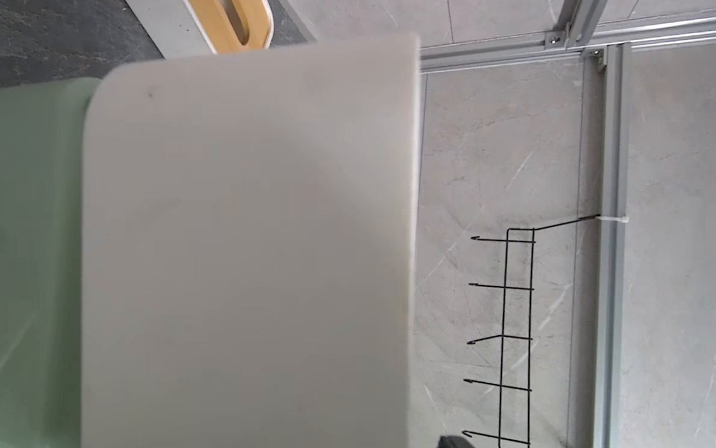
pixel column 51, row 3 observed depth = 26.1 cm.
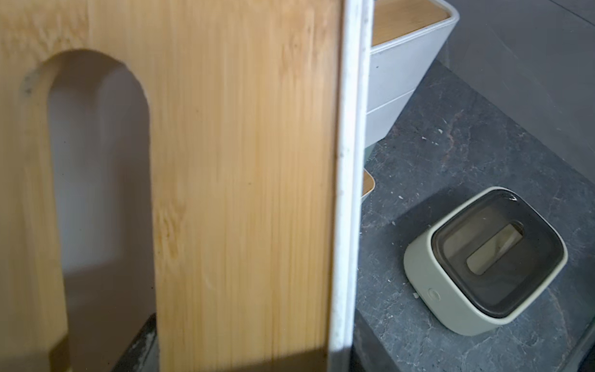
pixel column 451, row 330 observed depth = 46.1 cm.
